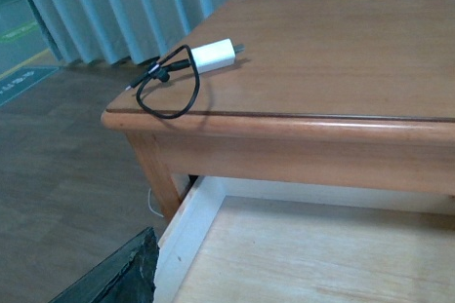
estimated width of the charger at (215, 56): 1.1 inches
range the open drawer at (190, 234) to the charger at (215, 56): 8.6 inches
